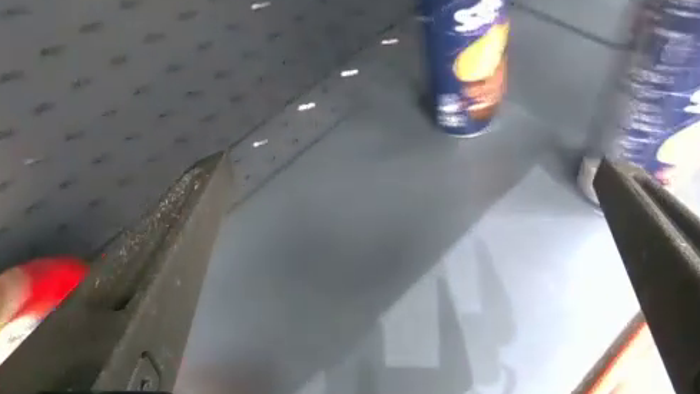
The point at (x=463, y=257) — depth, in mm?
338 millimeters
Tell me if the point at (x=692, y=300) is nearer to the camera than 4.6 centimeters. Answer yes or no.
No
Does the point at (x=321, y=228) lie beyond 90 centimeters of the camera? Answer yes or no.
No
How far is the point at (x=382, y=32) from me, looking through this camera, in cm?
41.7 centimeters
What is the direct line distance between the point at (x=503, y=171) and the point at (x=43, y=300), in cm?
31.7 centimeters
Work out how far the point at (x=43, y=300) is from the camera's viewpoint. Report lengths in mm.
268 millimeters
